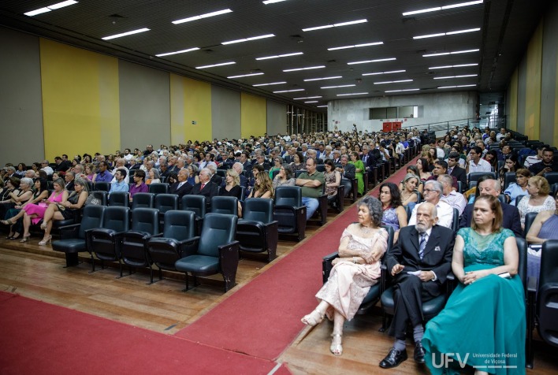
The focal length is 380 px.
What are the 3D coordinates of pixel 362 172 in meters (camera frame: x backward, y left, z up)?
(-7.77, -1.73, 0.30)

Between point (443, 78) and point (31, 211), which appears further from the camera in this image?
point (443, 78)

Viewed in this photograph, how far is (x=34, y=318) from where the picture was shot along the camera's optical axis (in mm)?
3326

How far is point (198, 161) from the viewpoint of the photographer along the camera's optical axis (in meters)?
9.96

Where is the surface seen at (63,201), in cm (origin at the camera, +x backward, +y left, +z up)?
(-593, 339, -22)

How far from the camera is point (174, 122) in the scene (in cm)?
1662

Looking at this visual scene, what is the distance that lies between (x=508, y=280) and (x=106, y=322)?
10.1 ft

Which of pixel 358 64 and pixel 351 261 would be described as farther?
pixel 358 64

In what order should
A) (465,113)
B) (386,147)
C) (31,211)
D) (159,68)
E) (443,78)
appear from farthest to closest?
(465,113) > (443,78) > (159,68) > (386,147) > (31,211)

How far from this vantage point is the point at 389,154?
1131 centimetres

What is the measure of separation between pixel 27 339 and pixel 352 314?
253 cm

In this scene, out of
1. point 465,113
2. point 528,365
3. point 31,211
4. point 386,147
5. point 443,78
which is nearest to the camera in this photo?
point 528,365

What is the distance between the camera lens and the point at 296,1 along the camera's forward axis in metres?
8.69

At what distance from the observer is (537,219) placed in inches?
121

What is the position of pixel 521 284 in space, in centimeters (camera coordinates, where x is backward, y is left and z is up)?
(-241, -155, -62)

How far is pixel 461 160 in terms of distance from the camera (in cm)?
752

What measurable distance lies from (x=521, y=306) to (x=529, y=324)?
0.23 m

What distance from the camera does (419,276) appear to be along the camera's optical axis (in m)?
2.60

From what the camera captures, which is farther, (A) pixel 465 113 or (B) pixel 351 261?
(A) pixel 465 113

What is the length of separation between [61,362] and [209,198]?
311cm

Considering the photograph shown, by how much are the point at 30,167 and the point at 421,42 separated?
12523 millimetres

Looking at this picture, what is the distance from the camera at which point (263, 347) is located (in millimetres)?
2719

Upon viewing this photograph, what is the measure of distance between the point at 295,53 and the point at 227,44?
103 inches
